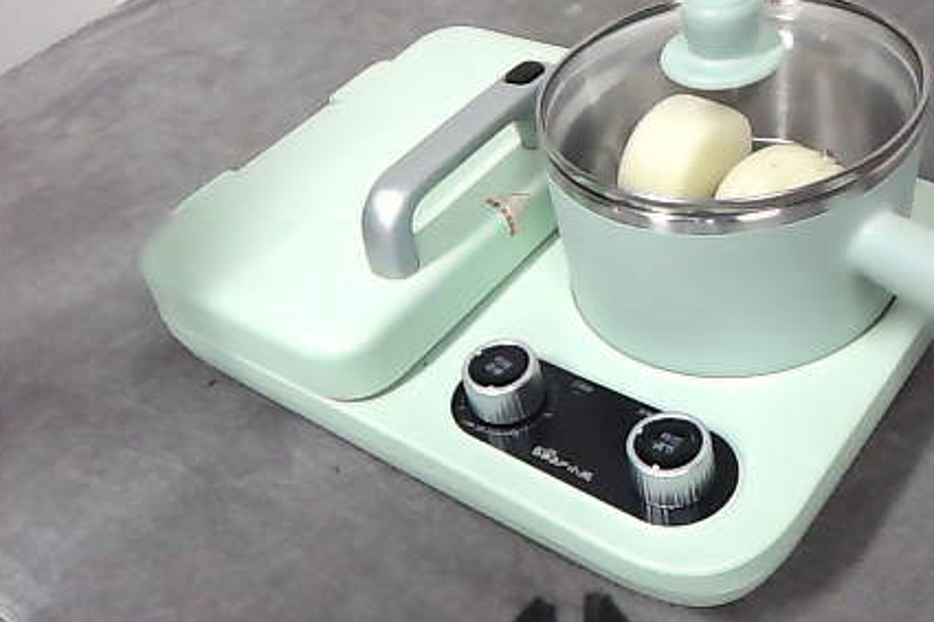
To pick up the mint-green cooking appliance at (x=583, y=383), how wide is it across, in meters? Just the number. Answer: 0.279
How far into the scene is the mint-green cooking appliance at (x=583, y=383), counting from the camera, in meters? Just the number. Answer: 0.427
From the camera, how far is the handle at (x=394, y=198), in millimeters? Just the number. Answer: 433
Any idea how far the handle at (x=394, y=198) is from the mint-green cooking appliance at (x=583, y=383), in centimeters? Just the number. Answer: 11.6
